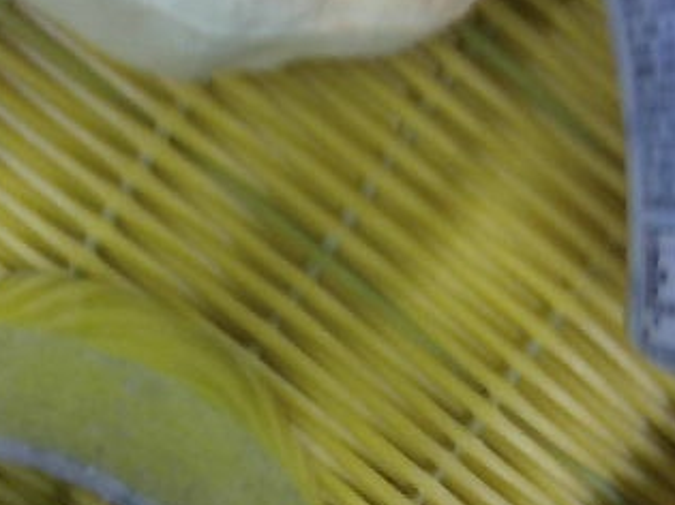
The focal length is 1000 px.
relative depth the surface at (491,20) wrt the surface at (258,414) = 22 millimetres
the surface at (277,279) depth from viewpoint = 170 millimetres
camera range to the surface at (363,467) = 177 millimetres
